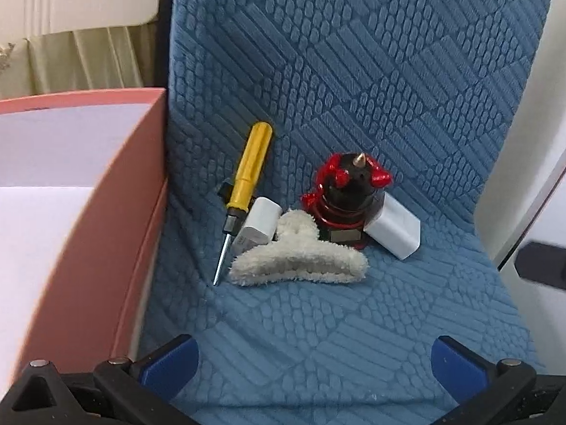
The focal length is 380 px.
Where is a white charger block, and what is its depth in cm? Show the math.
Location: (394, 232)
Edge pixels: (376, 212), (419, 247)
Span in pixels = sqrt((419 - 376)^2 + (247 - 212)^2) = 55 px
True span: about 5.6 cm
Distance from the camera = focal length * true span / span in pixels = 380 * 5.6 / 55 = 38.7 cm
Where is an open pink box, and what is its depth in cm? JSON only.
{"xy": [142, 221], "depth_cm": 27.7}
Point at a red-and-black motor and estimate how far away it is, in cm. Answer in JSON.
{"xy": [348, 198], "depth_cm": 33.6}
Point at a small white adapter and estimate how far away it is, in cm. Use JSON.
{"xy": [258, 228], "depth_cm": 31.3}
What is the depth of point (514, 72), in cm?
30.8
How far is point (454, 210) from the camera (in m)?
0.432
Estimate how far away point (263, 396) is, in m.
0.252
